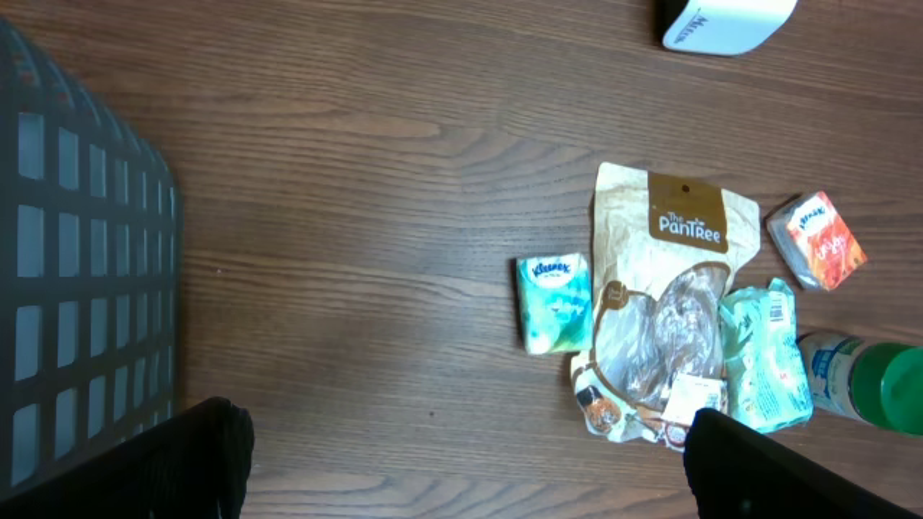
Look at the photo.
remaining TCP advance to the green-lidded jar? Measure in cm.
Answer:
21.0
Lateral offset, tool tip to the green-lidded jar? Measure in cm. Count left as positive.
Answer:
-30.5
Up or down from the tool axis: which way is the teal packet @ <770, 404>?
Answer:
down
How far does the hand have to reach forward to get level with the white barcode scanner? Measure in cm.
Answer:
35.6
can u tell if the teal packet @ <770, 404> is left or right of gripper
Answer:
right
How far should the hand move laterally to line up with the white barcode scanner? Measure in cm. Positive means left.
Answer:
-21.2
